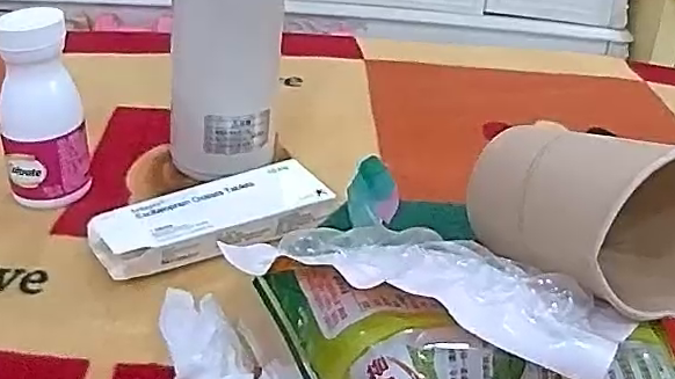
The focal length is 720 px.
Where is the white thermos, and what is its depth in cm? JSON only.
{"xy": [225, 41], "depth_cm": 37.7}
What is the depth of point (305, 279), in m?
0.21
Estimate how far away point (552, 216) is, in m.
0.20
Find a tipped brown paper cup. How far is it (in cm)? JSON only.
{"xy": [614, 209], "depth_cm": 17.8}
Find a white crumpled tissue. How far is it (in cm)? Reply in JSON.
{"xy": [213, 354], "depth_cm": 25.8}
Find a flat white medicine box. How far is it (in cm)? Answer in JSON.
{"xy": [213, 220], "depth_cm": 34.9}
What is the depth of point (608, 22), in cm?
176.1
